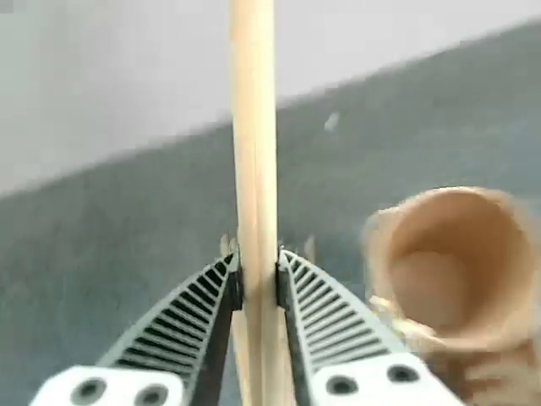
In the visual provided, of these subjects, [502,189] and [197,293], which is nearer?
[197,293]

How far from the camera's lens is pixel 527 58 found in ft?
1.501

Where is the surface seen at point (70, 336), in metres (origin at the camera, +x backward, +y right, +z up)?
(-0.382, -0.190, -0.136)

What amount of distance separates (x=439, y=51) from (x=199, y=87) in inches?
11.83

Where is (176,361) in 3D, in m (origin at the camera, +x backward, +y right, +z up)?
(-0.085, -0.019, -0.036)

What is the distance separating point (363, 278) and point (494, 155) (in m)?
0.198

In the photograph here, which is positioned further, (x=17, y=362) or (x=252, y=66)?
(x=17, y=362)

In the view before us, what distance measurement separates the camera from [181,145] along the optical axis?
48.4cm

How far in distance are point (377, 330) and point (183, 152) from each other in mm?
418

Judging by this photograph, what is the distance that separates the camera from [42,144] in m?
0.512

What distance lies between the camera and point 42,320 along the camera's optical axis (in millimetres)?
393

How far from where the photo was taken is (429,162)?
1.374 ft

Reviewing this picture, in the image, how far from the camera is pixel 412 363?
0.077 meters

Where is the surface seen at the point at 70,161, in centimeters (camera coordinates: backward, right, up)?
(-53.2, -26.5, 5.0)

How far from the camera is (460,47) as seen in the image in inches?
18.79

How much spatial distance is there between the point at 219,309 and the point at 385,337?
0.143 ft

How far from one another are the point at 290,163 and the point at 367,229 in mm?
116

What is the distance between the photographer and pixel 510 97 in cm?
43.9

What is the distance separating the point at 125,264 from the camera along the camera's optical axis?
41.5 centimetres

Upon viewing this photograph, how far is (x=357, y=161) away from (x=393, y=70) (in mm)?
140

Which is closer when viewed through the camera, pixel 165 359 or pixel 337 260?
pixel 165 359
